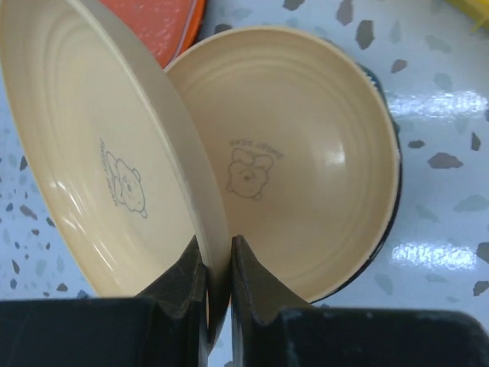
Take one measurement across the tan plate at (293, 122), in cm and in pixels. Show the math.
Actual span ~ 17.0 cm
Edges: (251, 28), (351, 277)
Span in pixels = sqrt((351 - 251)**2 + (277 - 28)**2) = 268 px
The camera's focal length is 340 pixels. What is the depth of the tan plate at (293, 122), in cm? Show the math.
Distance from the camera = focal length * actual span / span in pixels = 340 * 17.0 / 268 = 21.6 cm
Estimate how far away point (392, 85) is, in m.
0.243
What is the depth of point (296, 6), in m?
0.260
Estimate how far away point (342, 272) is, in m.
0.212
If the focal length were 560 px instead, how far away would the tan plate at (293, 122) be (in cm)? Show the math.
Distance from the camera = focal length * actual span / span in pixels = 560 * 17.0 / 268 = 35.5 cm
